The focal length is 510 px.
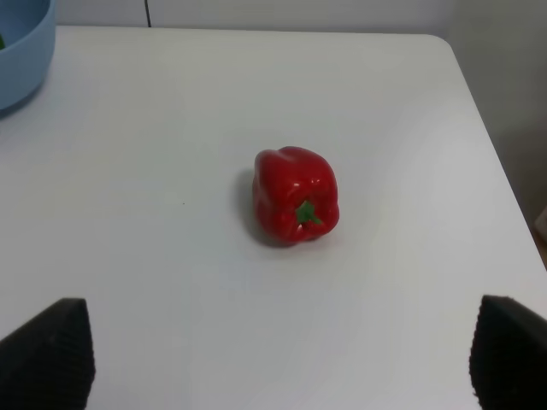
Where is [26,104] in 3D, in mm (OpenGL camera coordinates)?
(-254, 108, -539)

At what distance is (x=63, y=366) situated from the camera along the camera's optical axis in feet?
0.34

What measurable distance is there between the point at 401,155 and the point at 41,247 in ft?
1.14

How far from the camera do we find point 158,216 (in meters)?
0.46

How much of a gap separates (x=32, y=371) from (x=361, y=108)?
52.0 centimetres

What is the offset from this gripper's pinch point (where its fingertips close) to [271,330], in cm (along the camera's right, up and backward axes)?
(-0.5, -6.3, -27.6)

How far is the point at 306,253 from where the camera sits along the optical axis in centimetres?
44.4

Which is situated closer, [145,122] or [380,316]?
[380,316]

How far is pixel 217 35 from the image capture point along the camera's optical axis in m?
0.64

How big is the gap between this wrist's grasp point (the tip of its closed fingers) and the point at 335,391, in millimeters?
272

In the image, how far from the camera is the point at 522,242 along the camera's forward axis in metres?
0.46

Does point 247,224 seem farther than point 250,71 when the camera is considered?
No

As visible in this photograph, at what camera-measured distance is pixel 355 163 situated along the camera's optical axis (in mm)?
517

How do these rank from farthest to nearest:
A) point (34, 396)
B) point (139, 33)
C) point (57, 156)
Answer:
point (139, 33), point (57, 156), point (34, 396)

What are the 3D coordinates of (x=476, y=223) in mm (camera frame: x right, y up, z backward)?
(188, -14, -476)

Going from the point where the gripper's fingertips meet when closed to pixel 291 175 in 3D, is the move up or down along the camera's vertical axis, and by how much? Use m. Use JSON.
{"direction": "up", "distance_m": 0.057}

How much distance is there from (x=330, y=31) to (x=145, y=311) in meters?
0.44

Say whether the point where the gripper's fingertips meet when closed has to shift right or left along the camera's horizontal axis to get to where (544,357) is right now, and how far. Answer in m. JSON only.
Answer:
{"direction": "right", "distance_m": 0.045}

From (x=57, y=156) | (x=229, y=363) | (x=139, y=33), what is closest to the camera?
(x=229, y=363)

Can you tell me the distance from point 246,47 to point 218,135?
159mm

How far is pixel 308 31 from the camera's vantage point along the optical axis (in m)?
0.66

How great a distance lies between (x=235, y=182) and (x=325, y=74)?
7.93 inches

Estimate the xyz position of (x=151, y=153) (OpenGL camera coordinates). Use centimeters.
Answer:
(-11.7, 5.4, -50.6)

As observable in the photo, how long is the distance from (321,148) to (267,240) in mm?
131

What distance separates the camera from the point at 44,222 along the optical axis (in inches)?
17.53

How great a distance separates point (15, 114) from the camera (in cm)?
52.9
